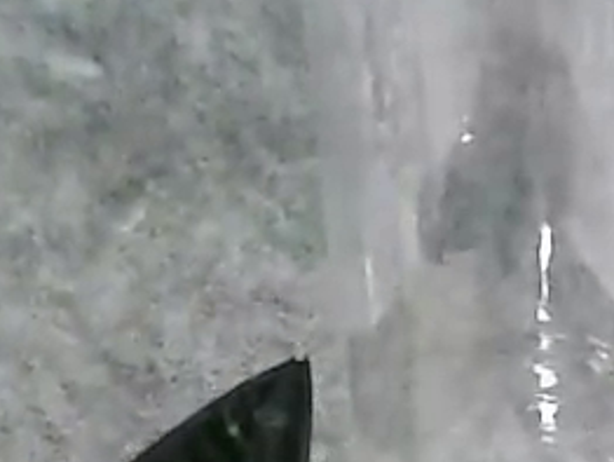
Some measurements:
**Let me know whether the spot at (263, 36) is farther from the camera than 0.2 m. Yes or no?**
No.

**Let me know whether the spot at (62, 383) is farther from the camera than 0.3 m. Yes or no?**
No.

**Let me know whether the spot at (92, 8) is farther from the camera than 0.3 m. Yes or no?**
No.

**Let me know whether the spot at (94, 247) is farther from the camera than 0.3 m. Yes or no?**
No.

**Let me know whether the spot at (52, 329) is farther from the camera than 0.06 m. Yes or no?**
Yes.

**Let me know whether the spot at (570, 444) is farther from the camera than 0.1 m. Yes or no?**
Yes.

